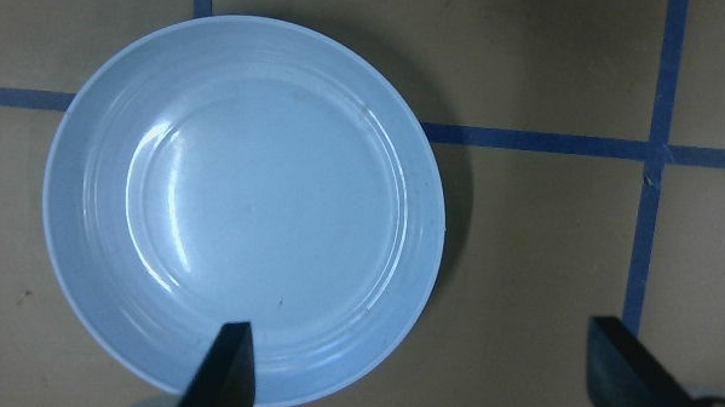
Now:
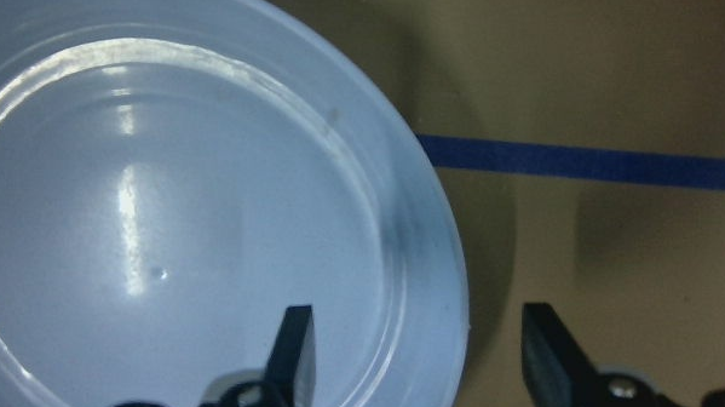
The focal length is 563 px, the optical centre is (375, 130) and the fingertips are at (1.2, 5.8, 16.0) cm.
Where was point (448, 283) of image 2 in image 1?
[433, 207]
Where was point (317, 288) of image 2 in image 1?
[351, 218]
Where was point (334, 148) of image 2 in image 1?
[365, 128]
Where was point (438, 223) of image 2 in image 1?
[427, 171]
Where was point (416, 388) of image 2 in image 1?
[414, 276]
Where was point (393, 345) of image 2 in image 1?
[398, 255]
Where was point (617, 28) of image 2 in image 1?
[528, 60]
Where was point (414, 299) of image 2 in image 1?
[411, 222]
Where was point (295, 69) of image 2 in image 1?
[347, 80]
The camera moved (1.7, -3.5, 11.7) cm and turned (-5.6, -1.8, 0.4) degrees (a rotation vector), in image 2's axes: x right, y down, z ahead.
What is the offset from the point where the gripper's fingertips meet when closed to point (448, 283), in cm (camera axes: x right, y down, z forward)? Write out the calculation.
Same point in image 1: (433, 207)
Lens distortion: small
With the camera's turn undone = (433, 207) rotated by (5.6, 1.8, -0.4) degrees = (451, 151)
Parallax in y = 151 - 283 = -132 px
Pixels from centre = 151 - 130 = 21 px
Depth = (focal length * move down - pixels from centre * move ahead) / parallax = (563 * (-3.5) - 21 * 11.7) / (-132) = (-1970.5 - 245.7) / (-132) = -2216.2 / (-132) = 16.8 cm
Right of the camera = (x - centre x) * depth / focal length = (448 - 375) * 16.8 / 563 = 2.2 cm
Down from the camera = (y - centre y) * depth / focal length = (283 - 130) * 16.8 / 563 = 4.6 cm
From the fingertips = (right, down, depth) - fingertips = (2.2, 4.6, 16.8) - (1.2, 5.8, 16.0) = (1.0, -1.2, 0.8) cm
Would closing now pinch that exact spot? maybe
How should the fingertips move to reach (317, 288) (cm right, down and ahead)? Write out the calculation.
Same point in image 1: (351, 218)
Lens distortion: small
With the camera's turn undone = (351, 218) rotated by (5.6, 1.8, -0.4) degrees = (369, 162)
Parallax in y = 162 - 288 = -126 px
Pixels from centre = 162 - 130 = 32 px
Depth = (focal length * move down - pixels from centre * move ahead) / parallax = (563 * (-3.5) - 32 * 11.7) / (-126) = (-1970.5 - 374.4) / (-126) = -2344.9 / (-126) = 18.6 cm
Right of the camera = (x - centre x) * depth / focal length = (317 - 375) * 18.6 / 563 = -1.9 cm
Down from the camera = (y - centre y) * depth / focal length = (288 - 130) * 18.6 / 563 = 5.2 cm
From the fingertips = (right, down, depth) - fingertips = (-1.9, 5.2, 18.6) - (1.2, 5.8, 16.0) = (-3.1, -0.6, 2.6) cm
Would closing now pinch that exact spot? no
